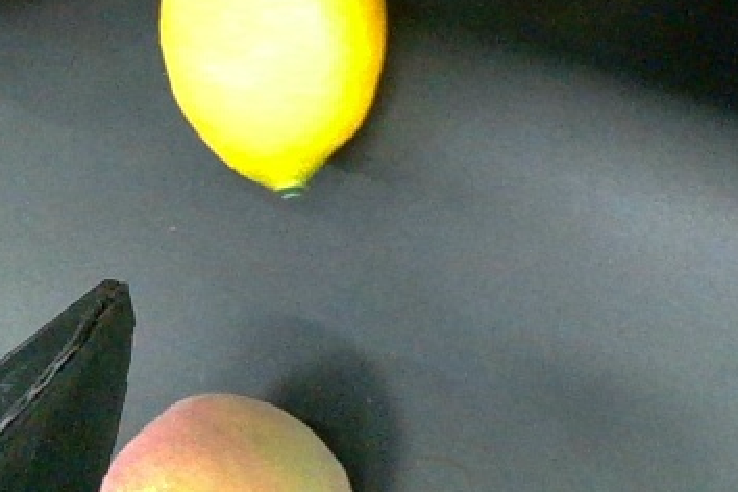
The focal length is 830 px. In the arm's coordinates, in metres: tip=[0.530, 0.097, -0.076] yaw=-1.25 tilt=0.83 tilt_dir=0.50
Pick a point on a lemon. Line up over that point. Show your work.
Lemon: at (274, 26)
Spot straight below the gripper: (518, 350)
Offset right in the image ≈ -0.060 m
Offset up in the image ≈ 0.081 m
Image right, in the arm's axes = (cos(yaw), sin(yaw)) = (cos(-1.25), sin(-1.25)) = (0.315, -0.949)
Image up, in the arm's axes = (-sin(yaw), cos(yaw)) = (0.949, 0.315)
Move = offset right * image right + offset up * image up = -0.060 * (0.315, -0.949) + 0.081 * (0.949, 0.315) = (0.058, 0.082) m
New position = tip + move = (0.530, 0.097) + (0.058, 0.082) = (0.588, 0.179) m
Length of the move = sqrt(0.058^2 + 0.082^2) = 0.100 m
Lined up to begin with (within 0.02 m)? 0.100 >= 0.02, so no
